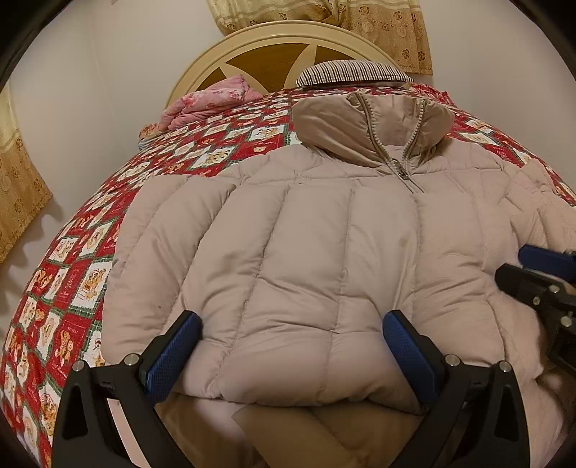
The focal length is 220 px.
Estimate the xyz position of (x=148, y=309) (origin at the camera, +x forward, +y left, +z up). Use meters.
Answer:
(0.100, 0.077, -0.033)

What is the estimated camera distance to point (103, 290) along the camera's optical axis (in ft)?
0.57

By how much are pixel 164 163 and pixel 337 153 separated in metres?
0.46

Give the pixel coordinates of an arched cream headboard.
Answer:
(288, 32)

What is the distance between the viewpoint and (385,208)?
0.14 m

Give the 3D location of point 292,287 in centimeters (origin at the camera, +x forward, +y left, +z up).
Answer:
(10.8, -0.1, -1.9)

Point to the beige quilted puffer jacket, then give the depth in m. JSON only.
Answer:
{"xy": [306, 259], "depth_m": 0.118}

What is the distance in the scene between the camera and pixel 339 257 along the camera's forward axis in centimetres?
11.6

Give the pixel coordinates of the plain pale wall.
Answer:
(107, 72)

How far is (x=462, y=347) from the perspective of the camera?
2.66 inches

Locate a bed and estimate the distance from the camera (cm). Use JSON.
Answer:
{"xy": [119, 201], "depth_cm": 34.0}

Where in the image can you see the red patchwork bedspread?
[72,273]

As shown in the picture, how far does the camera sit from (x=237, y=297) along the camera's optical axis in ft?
0.35

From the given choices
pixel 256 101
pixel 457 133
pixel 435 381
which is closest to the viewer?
pixel 435 381

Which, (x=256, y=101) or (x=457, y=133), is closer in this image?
(x=457, y=133)

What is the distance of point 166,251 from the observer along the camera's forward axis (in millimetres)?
122

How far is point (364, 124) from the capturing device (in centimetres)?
17.7

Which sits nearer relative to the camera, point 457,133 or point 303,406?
point 303,406

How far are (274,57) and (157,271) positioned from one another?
1462mm

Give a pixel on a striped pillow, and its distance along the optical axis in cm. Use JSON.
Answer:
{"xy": [353, 72], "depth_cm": 81.1}

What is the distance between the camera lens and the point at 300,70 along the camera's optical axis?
1046 millimetres

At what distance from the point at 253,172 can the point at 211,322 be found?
0.16 m
